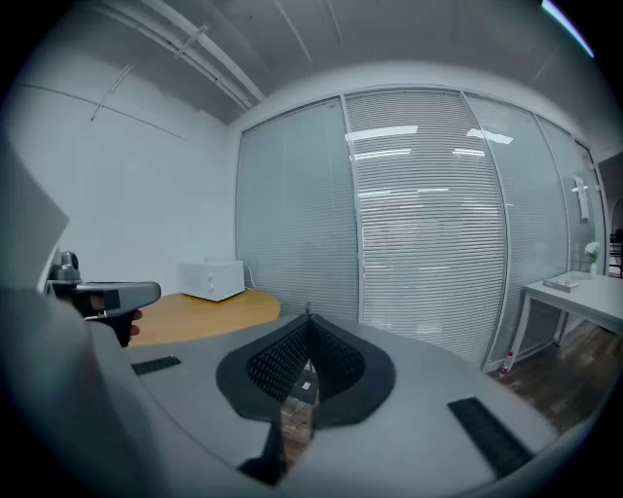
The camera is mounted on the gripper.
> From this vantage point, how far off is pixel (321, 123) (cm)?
88.9
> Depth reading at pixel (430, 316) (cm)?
66.3
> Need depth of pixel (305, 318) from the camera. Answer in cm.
9.8
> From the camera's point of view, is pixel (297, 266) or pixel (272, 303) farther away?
pixel (297, 266)
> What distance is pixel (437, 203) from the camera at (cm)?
65.2
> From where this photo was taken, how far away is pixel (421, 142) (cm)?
66.5
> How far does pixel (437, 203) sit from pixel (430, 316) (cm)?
64.0
